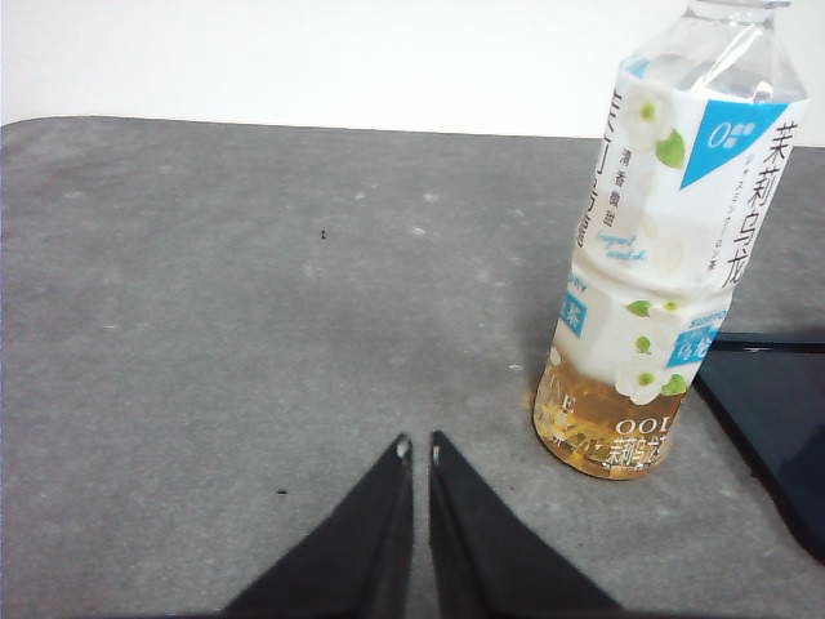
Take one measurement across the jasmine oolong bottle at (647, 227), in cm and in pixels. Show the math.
Actual size ~ 5.9 cm
Edges: (584, 210), (751, 255)
Size in pixels = sqrt((751 - 584)**2 + (255 - 210)**2) = 173 px
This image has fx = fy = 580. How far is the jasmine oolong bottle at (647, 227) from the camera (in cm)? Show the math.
Distance = focal length * actual size / size in pixels = 580 * 5.9 / 173 = 19.8 cm
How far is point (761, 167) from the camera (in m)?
0.17
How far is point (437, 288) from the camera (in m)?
0.41
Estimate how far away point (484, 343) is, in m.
0.35
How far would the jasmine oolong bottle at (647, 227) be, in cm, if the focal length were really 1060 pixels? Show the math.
Distance = focal length * actual size / size in pixels = 1060 * 5.9 / 173 = 36.2 cm
